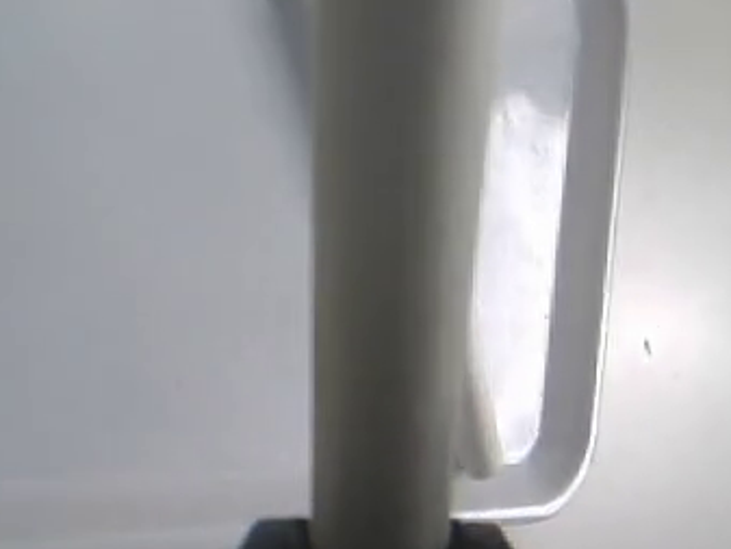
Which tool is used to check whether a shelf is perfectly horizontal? A spirit level
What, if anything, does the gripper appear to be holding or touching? The gripper appears to be holding a long, plain, greyish cylindrical object.
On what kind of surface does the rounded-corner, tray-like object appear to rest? A plain, pale, smooth surface
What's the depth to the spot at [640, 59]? About 39.2 cm from the camera.
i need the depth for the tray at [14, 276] Depth: 23.3 cm.
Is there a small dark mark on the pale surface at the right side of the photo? Yes, there is a small dark mark on the pale surface at the right.
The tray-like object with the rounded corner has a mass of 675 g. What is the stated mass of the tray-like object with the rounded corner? The stated mass of the tray-like object is 675 g.
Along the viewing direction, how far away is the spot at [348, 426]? About 9.4 cm from the camera.
